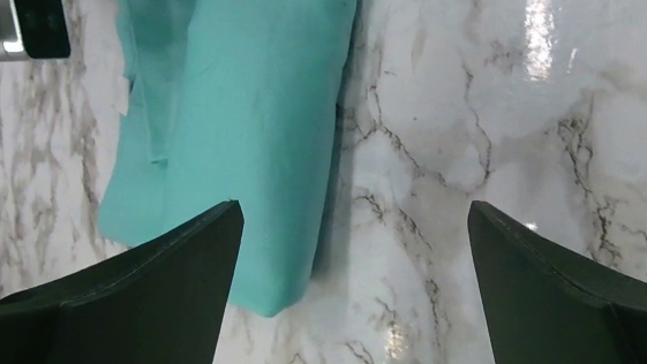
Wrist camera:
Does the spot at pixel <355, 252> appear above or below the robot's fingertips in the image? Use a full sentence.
The spot at pixel <355, 252> appears below the robot's fingertips in the image.

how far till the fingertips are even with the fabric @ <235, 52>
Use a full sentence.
The axial distance from the jaws to the fabric @ <235, 52> is 86 mm.

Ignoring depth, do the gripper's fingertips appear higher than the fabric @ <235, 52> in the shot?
No.

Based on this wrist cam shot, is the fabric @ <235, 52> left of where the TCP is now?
yes

